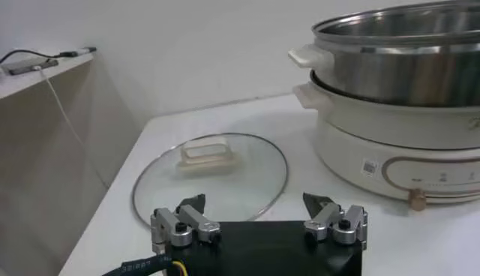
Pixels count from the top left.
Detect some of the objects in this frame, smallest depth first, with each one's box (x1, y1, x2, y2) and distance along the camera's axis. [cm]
1. stainless steel steamer pot: [289, 1, 480, 107], 23.6 cm
2. white electric cooker: [294, 82, 480, 210], 28.8 cm
3. glass pot lid: [131, 133, 289, 226], 43.9 cm

